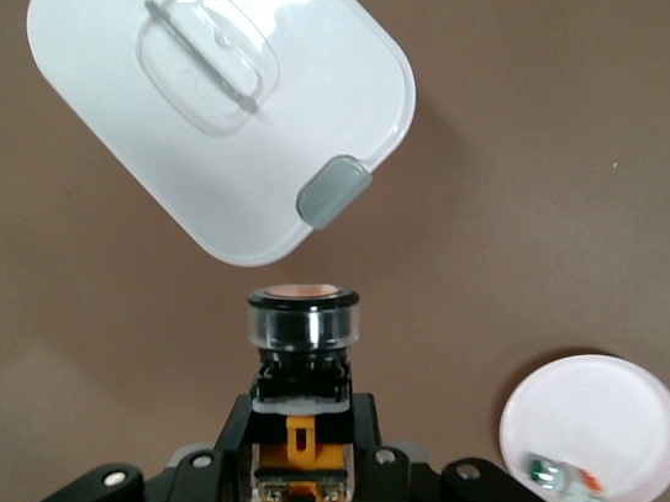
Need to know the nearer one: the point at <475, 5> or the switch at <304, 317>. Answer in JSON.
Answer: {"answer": "switch at <304, 317>"}
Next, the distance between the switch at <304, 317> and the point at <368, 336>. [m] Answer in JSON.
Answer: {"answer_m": 0.440}
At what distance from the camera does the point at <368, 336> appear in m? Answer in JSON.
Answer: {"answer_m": 0.562}
